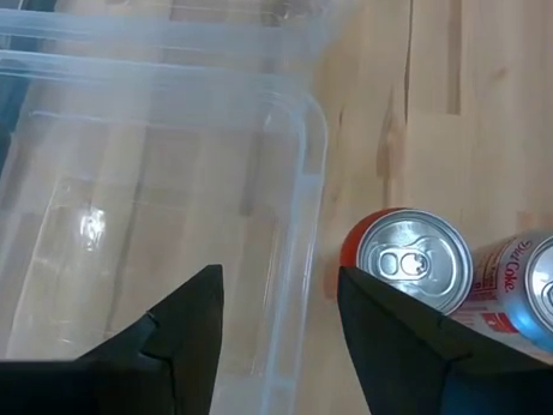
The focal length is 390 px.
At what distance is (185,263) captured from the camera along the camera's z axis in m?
0.317

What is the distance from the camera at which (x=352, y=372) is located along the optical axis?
0.291 meters

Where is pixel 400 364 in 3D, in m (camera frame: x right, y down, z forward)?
(0.023, 0.029, 0.073)

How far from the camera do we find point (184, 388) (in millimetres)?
62

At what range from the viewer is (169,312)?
0.074 meters

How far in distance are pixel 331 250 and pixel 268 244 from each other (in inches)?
2.02

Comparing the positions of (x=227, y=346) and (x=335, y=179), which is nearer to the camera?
(x=227, y=346)

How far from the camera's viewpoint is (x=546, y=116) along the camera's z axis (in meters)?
0.341

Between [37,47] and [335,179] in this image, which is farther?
[335,179]

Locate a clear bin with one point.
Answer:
(310, 174)

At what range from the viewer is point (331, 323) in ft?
0.987

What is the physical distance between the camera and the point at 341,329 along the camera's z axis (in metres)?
0.300

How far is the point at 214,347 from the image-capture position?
0.286ft

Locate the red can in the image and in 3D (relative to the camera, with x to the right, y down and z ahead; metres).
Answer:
(406, 260), at (0.062, 0.026, 0.191)

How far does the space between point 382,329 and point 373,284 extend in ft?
0.049

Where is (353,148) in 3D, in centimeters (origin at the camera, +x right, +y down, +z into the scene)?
(6.5, -5.1, 33.9)

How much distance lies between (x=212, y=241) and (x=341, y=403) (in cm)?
15.7

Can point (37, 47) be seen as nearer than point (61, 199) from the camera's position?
Yes

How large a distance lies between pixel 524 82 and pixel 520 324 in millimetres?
248
